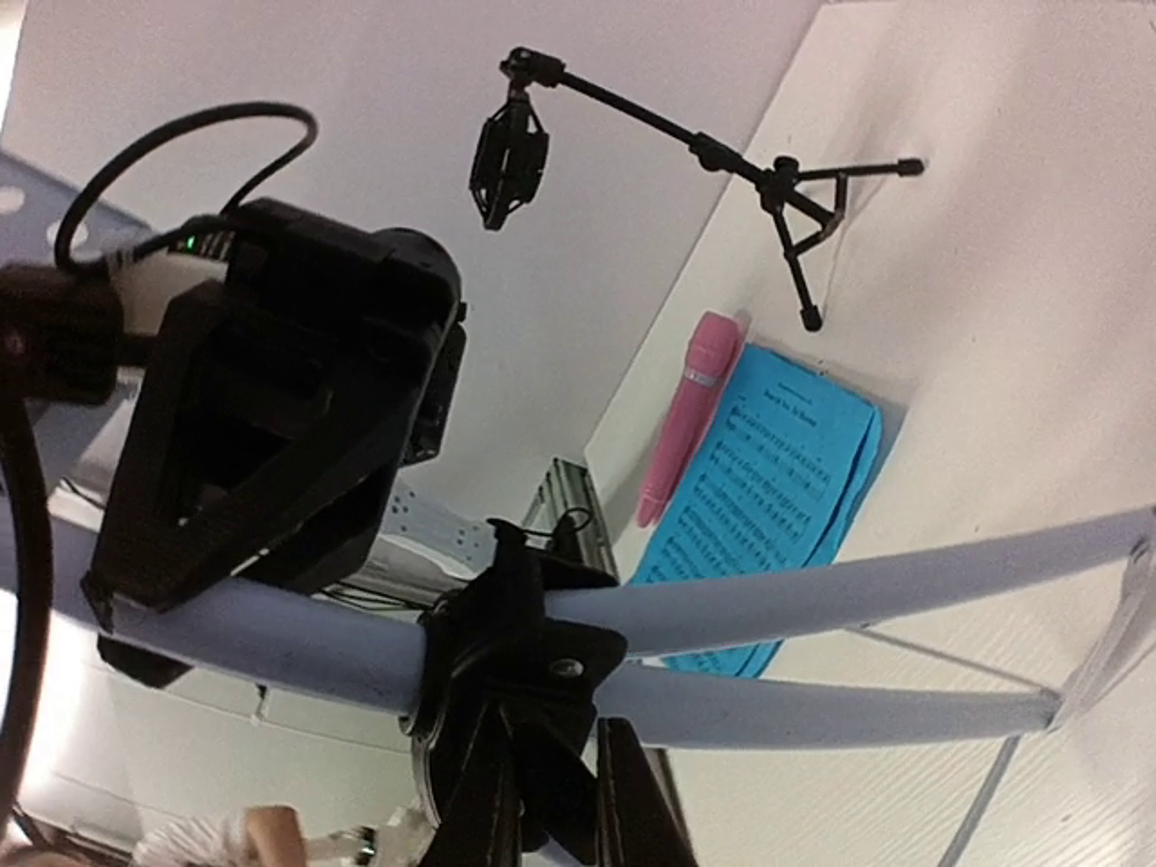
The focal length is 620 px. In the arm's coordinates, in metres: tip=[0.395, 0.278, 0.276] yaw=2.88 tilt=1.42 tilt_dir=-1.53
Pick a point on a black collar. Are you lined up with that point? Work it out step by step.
Black collar: at (513, 658)
Where the gripper would land if it went straight down: (561, 751)
Gap right in the picture ≈ 0.000 m
Gap up in the picture ≈ 0.016 m
Picture right, in the arm's axes = (cos(yaw), sin(yaw)) = (cos(2.88), sin(2.88)) = (-0.966, 0.259)
Picture up, in the arm's axes = (-sin(yaw), cos(yaw)) = (-0.259, -0.966)
Move = gap right · picture right + gap up · picture up = 0.000 · (-0.966, 0.259) + 0.016 · (-0.259, -0.966) = (-0.004, -0.015) m
New position = tip + move = (0.395, 0.278) + (-0.004, -0.015) = (0.391, 0.263) m
Distance to move = √((-0.004)² + (-0.015)²) = 0.016 m
Lined up (within 0.02 m)? 0.016 < 0.02, so yes
